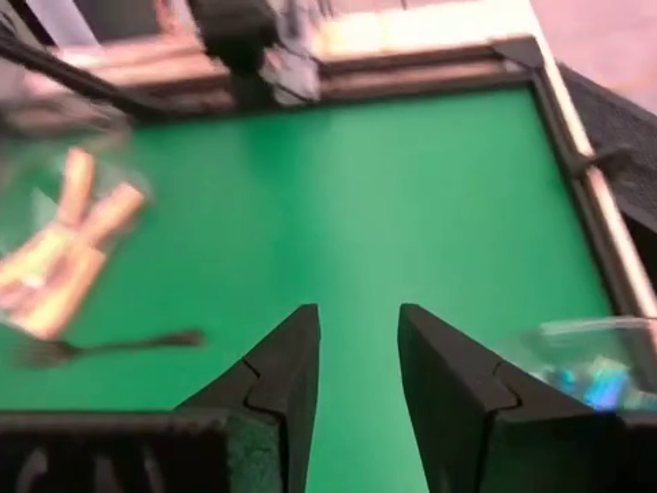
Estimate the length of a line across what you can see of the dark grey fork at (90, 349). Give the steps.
Real size ≈ 20.8 cm
Edges: (18, 355), (203, 341)
Apparent size = √((203 − 18)² + (355 − 341)²) = 186 px
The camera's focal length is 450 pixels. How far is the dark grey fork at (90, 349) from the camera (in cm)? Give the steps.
Distance from the camera = focal length × real size / apparent size = 450 × 20.8 / 186 = 50.3 cm
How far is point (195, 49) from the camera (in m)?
0.65
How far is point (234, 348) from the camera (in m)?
0.47
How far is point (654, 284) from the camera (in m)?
0.85
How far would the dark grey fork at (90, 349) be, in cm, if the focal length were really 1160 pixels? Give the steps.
Distance from the camera = focal length × real size / apparent size = 1160 × 20.8 / 186 = 129.7 cm
